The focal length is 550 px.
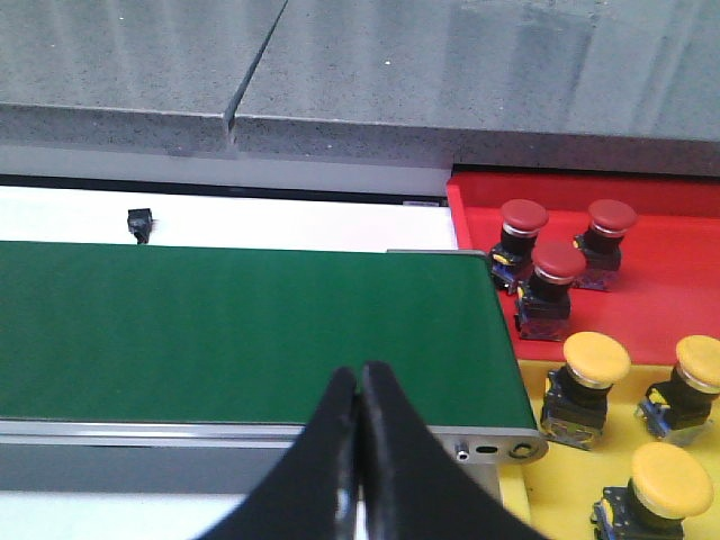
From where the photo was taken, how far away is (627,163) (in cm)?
54.6

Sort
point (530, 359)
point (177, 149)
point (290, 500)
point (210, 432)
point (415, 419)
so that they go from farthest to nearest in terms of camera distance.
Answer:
point (177, 149) → point (530, 359) → point (210, 432) → point (415, 419) → point (290, 500)

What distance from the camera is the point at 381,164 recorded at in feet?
1.865

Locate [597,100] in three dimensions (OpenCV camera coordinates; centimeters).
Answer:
(25.6, -16.5, 59.1)

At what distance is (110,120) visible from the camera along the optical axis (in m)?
0.528

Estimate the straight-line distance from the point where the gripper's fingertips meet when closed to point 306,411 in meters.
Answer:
0.196

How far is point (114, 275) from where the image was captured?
380 mm

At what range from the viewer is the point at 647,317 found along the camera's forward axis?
0.466m

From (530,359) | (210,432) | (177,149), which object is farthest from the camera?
(177,149)

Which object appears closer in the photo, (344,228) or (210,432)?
(210,432)

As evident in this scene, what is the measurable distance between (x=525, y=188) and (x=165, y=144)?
0.364 meters

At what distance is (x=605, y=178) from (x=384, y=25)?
381mm

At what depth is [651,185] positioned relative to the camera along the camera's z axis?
22.32 inches

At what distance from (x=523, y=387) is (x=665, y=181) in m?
0.359

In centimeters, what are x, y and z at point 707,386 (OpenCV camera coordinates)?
(20.6, 7.6, 32.8)

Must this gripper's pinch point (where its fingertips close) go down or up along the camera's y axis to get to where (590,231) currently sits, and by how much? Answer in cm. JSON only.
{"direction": "up", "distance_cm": 5.3}

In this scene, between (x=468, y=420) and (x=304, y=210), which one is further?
(x=304, y=210)

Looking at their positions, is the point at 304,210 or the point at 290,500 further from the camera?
the point at 304,210

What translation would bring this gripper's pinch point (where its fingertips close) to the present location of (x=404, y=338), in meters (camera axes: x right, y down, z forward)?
(0.027, 0.019, 0.231)

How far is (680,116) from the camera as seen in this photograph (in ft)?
1.867

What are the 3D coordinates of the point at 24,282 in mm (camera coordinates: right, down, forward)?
(-221, 17, 371)

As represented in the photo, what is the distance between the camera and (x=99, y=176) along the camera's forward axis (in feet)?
1.926

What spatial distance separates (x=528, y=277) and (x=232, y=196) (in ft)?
1.039

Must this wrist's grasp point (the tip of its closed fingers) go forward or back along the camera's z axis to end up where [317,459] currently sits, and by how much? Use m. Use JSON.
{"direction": "back", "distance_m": 0.039}

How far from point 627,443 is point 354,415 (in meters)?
0.349

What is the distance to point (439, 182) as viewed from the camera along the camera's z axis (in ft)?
1.915

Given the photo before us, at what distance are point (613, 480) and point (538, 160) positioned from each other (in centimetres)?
30.6
